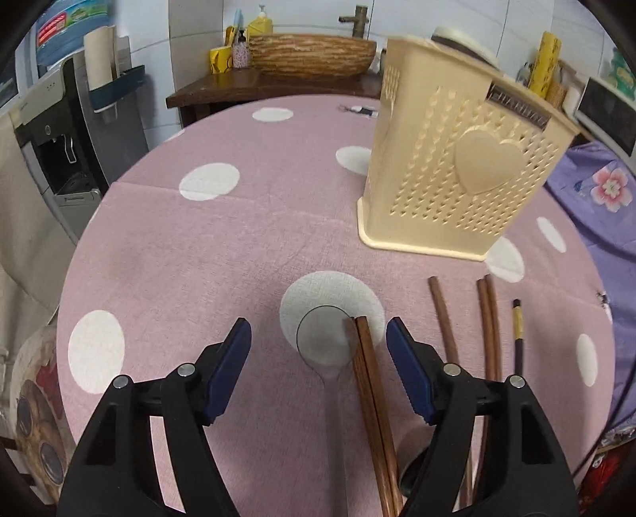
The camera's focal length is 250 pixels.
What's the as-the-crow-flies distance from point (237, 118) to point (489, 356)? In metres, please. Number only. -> 0.449
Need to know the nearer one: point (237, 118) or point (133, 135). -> point (237, 118)
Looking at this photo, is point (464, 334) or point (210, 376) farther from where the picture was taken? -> point (464, 334)
